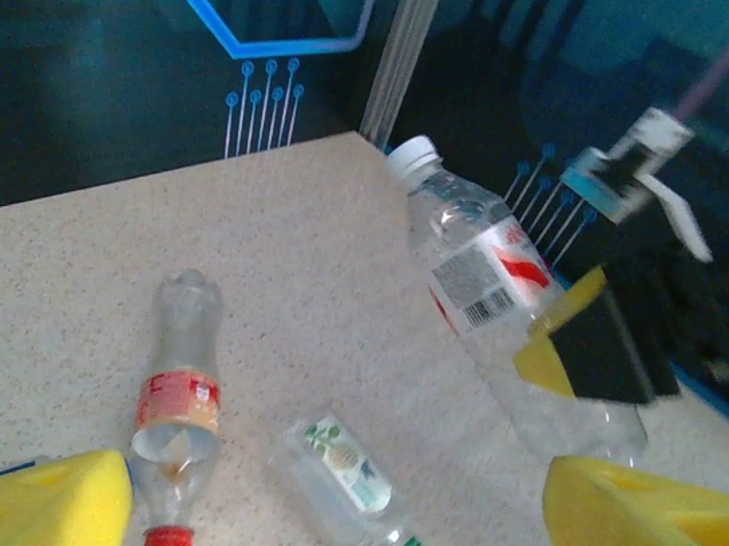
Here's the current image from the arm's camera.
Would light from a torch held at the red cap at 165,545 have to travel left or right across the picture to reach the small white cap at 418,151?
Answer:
right
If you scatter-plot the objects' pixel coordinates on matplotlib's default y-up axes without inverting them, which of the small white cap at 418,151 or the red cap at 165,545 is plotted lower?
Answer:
the small white cap
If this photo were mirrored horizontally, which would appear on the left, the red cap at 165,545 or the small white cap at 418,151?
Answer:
the small white cap
